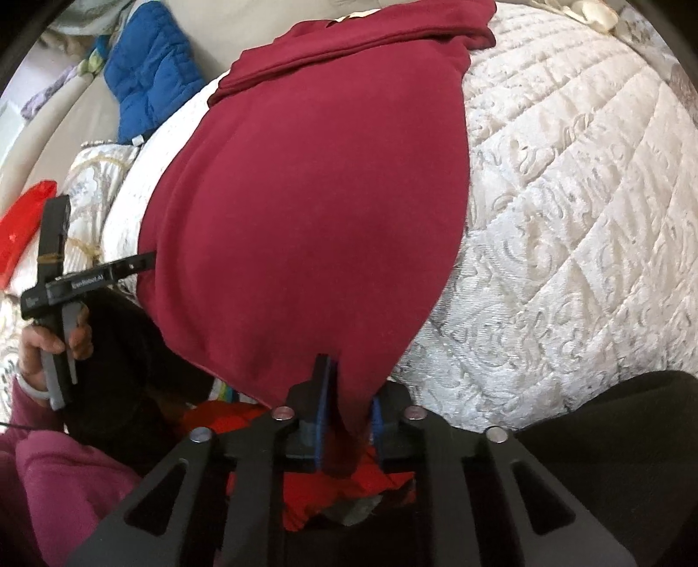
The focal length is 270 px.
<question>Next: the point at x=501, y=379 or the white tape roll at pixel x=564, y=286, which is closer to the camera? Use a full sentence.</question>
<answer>This photo doesn't show any white tape roll.</answer>
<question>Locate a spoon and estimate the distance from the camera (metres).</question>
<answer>This image doesn't seem to have a spoon in it.</answer>
